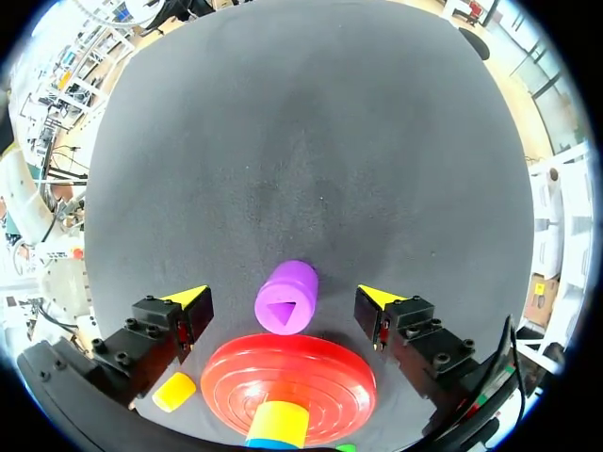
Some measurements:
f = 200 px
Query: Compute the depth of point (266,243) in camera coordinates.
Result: Around 14.9 cm.
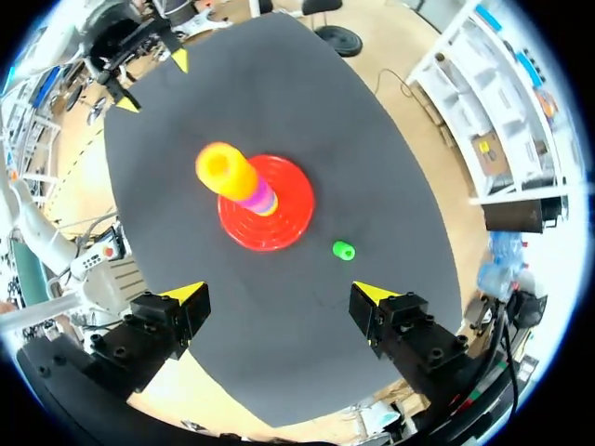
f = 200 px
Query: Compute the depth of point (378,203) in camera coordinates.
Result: Around 35.3 cm.
